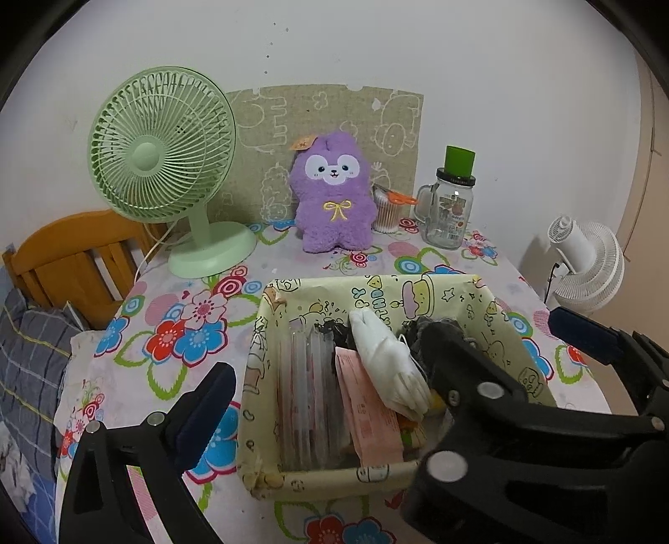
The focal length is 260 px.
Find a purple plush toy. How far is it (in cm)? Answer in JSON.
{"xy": [328, 174], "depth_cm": 38.4}
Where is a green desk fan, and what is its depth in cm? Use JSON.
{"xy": [161, 142], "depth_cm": 20.1}
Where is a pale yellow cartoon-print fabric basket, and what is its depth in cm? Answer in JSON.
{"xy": [398, 299], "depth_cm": 22.0}
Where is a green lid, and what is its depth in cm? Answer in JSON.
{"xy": [458, 163], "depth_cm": 35.3}
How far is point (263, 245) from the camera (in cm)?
44.2
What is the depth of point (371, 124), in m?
0.417
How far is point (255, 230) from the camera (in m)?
0.488
